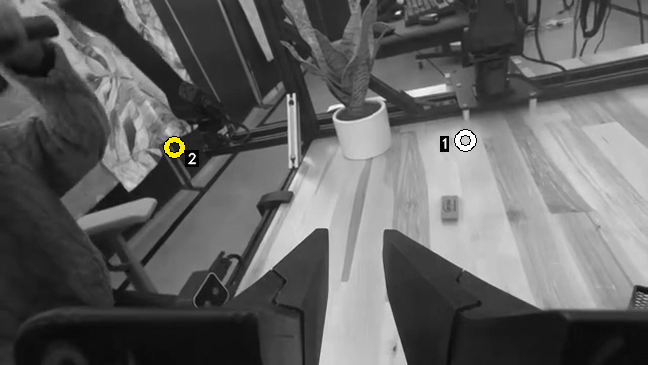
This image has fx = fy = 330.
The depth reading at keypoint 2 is 99 inches.
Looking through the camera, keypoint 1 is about 21 inches away.
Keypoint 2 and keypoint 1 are 96 inches apart.
